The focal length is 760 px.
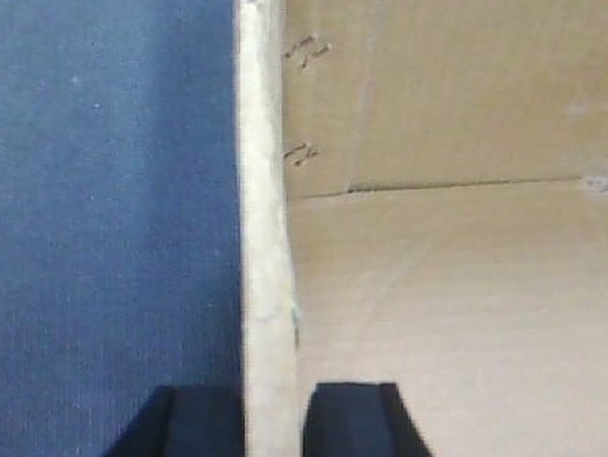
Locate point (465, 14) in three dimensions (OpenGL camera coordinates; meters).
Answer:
(0.049, 0.066, -0.237)

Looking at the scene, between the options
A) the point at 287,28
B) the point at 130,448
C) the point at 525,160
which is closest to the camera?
the point at 130,448

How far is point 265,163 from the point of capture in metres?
0.109

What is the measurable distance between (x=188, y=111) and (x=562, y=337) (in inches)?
8.16

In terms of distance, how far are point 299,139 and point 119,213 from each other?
134 mm

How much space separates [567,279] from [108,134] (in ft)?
0.742

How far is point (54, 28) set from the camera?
405mm

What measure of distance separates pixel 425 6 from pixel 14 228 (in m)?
0.228

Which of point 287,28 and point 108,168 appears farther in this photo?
point 108,168

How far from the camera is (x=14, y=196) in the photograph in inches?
14.38

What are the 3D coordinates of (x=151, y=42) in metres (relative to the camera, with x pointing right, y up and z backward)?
(-0.082, 0.100, -0.405)

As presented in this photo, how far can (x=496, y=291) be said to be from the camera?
0.318 m

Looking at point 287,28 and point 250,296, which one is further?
point 287,28

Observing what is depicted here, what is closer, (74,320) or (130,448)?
(130,448)

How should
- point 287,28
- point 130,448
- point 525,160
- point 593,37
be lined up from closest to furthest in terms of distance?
point 130,448, point 287,28, point 593,37, point 525,160

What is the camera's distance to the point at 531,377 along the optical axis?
302 mm

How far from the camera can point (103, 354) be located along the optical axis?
1.108ft

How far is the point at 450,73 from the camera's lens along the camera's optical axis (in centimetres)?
26.2

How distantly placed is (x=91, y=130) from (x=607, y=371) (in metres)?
0.260

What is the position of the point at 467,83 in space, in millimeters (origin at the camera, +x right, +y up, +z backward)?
(57, 51, -271)

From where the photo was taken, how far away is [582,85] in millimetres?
283

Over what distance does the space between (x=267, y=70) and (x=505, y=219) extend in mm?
240

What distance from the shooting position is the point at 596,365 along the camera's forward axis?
308 millimetres
